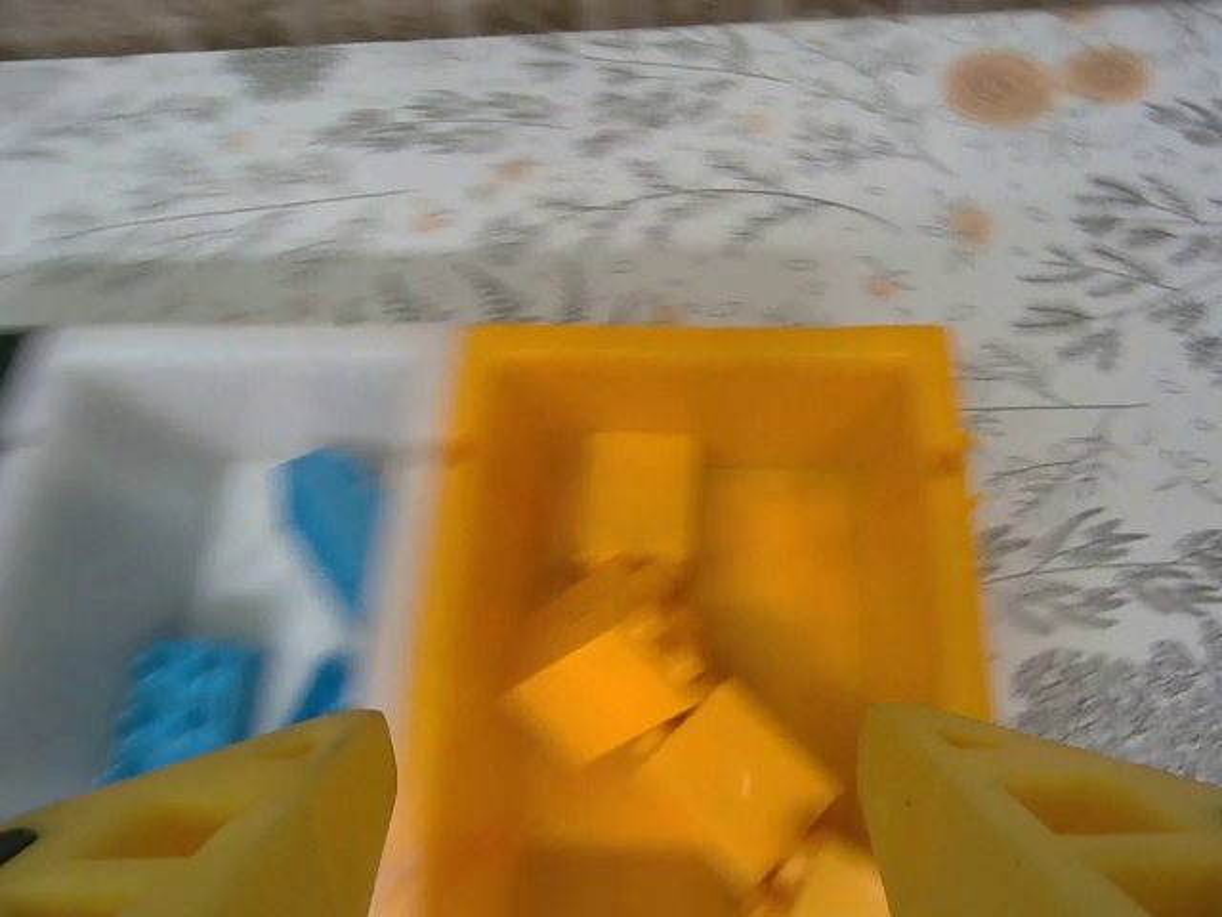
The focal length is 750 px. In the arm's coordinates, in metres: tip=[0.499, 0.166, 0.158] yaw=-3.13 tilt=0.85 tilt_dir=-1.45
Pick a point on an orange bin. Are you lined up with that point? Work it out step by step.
Orange bin: pixel (837, 606)
Going straight down, the gripper lands at: (675, 757)
Offset right in the picture ≈ 0.049 m
Offset up in the picture ≈ 0.042 m
Picture right, in the arm's axes = (cos(yaw), sin(yaw)) = (cos(-3.13), sin(-3.13)) = (-1.000, -0.012)
Picture up, in the arm's axes = (-sin(yaw), cos(yaw)) = (0.012, -1.000)
Move = offset right × picture right + offset up × picture up = 0.049 × (-1.000, -0.012) + 0.042 × (0.012, -1.000) = (-0.048, -0.043) m
Target = tip + move = (0.499, 0.166) + (-0.048, -0.043) = (0.451, 0.123) m
Distance to move = √((-0.048)² + (-0.043)²) = 0.064 m
Lined up (within 0.02 m)? 0.064 ≥ 0.02, so no
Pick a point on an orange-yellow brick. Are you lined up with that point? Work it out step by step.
Orange-yellow brick: pixel (600, 686)
Going straight down, the gripper lands at: (675, 757)
Offset right in the picture ≈ -0.018 m
Offset up in the picture ≈ 0.017 m
Picture right, in the arm's axes = (cos(yaw), sin(yaw)) = (cos(-3.13), sin(-3.13)) = (-1.000, -0.012)
Picture up, in the arm's axes = (-sin(yaw), cos(yaw)) = (0.012, -1.000)
Move = offset right × picture right + offset up × picture up = -0.018 × (-1.000, -0.012) + 0.017 × (0.012, -1.000) = (0.018, -0.017) m
Target = tip + move = (0.499, 0.166) + (0.018, -0.017) = (0.517, 0.149) m
Distance to move = √(0.018² + (-0.017)²) = 0.025 m
Lined up (within 0.02 m)? 0.025 ≥ 0.02, so no
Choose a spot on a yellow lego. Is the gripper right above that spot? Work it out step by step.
Yellow lego: pixel (638, 495)
Going straight down, the gripper lands at: (675, 757)
Offset right in the picture ≈ -0.007 m
Offset up in the picture ≈ 0.070 m
Picture right, in the arm's axes = (cos(yaw), sin(yaw)) = (cos(-3.13), sin(-3.13)) = (-1.000, -0.012)
Picture up, in the arm's axes = (-sin(yaw), cos(yaw)) = (0.012, -1.000)
Move = offset right × picture right + offset up × picture up = -0.007 × (-1.000, -0.012) + 0.070 × (0.012, -1.000) = (0.008, -0.070) m
Target = tip + move = (0.499, 0.166) + (0.008, -0.070) = (0.507, 0.096) m
Distance to move = √(0.008² + (-0.070)²) = 0.070 m
Lined up (within 0.02 m)? 0.070 ≥ 0.02, so no
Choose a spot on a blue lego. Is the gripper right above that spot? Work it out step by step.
Blue lego: pixel (188, 707)
Going straight down, the gripper lands at: (675, 757)
Offset right in the picture ≈ -0.145 m
Offset up in the picture ≈ 0.017 m
Picture right, in the arm's axes = (cos(yaw), sin(yaw)) = (cos(-3.13), sin(-3.13)) = (-1.000, -0.012)
Picture up, in the arm's axes = (-sin(yaw), cos(yaw)) = (0.012, -1.000)
Move = offset right × picture right + offset up × picture up = -0.145 × (-1.000, -0.012) + 0.017 × (0.012, -1.000) = (0.145, -0.015) m
Target = tip + move = (0.499, 0.166) + (0.145, -0.015) = (0.644, 0.151) m
Distance to move = √(0.145² + (-0.015)²) = 0.146 m
Lined up (within 0.02 m)? 0.146 ≥ 0.02, so no
